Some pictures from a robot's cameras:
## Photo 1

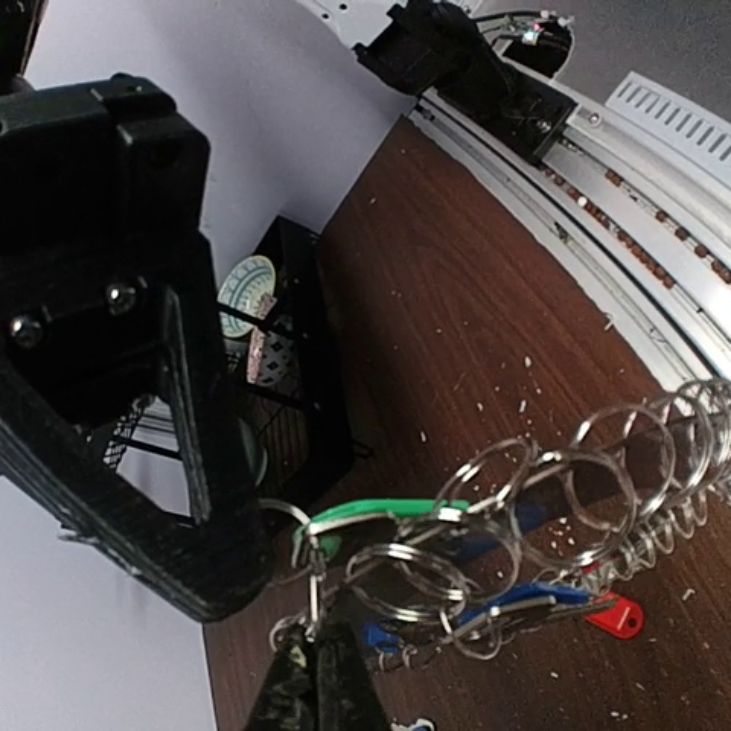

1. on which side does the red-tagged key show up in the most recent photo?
Right
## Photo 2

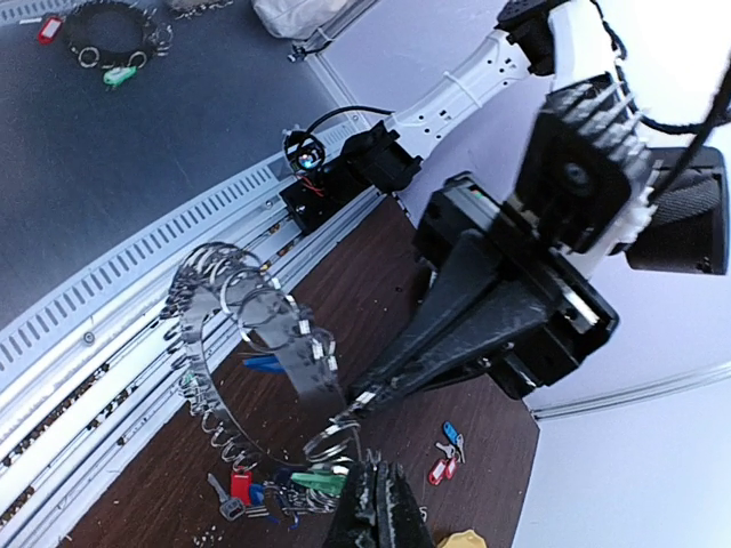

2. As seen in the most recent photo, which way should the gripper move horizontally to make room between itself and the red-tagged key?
Right
